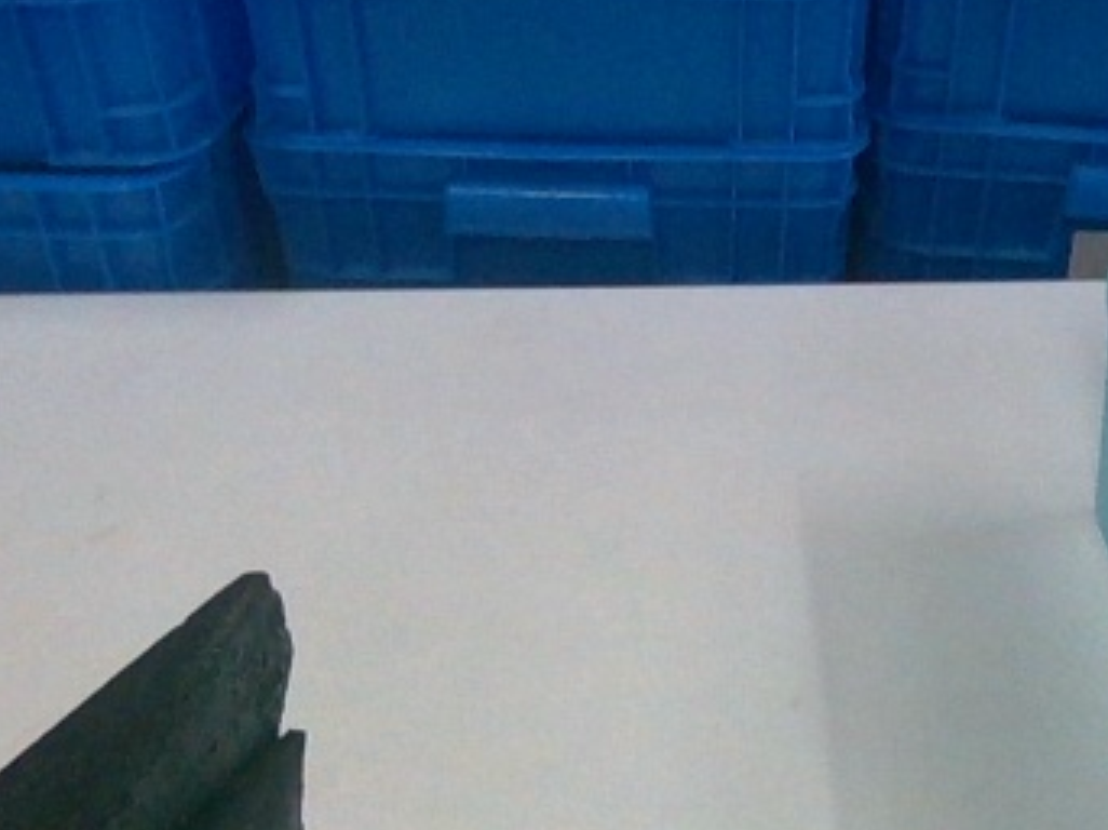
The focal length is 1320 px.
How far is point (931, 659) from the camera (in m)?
0.42
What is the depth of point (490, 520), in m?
0.48
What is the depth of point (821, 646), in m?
0.43
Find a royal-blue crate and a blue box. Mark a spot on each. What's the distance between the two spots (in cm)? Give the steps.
Royal-blue crate: pixel (377, 212), depth ≈ 66.8 cm
Blue box: pixel (967, 199), depth ≈ 69.9 cm
Difference in the image plane ≈ 30.5 cm
Depth difference = 69.9 - 66.8 = 3.1 cm
Distance = sqrt(difference in the image plane^2 + depth difference^2) = sqrt(30.5^2 + 3.1^2) = 30.7 cm
